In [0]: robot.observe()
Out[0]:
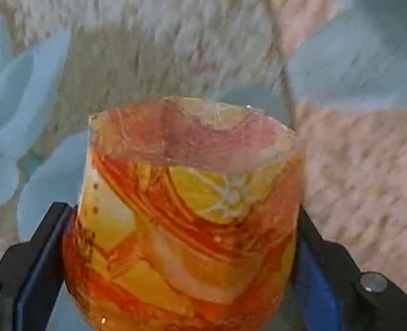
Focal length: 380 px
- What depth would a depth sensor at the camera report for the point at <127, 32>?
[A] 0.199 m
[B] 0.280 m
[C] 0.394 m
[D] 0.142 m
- A
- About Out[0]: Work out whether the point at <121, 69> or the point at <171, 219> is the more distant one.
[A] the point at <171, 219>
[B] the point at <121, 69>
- B
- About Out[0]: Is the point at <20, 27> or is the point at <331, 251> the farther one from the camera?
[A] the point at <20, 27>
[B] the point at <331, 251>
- A
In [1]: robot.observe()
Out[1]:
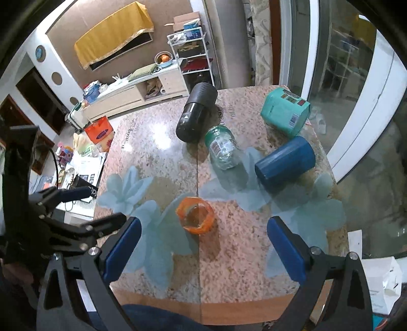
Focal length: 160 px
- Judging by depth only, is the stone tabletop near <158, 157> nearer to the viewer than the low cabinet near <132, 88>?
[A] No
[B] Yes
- B
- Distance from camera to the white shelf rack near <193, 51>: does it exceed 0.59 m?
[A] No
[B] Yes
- B
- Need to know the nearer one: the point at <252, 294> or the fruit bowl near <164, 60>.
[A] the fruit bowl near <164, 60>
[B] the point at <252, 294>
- B
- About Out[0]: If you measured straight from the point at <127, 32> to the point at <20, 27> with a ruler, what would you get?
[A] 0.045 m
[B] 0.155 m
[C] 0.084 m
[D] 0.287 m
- C
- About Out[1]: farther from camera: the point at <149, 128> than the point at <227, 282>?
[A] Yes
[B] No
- A
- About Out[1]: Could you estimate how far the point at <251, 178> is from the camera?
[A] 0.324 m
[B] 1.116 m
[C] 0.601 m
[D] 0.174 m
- A
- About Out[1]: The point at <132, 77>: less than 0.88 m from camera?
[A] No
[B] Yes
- A
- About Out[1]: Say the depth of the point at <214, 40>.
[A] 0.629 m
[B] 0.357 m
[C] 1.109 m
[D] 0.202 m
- C
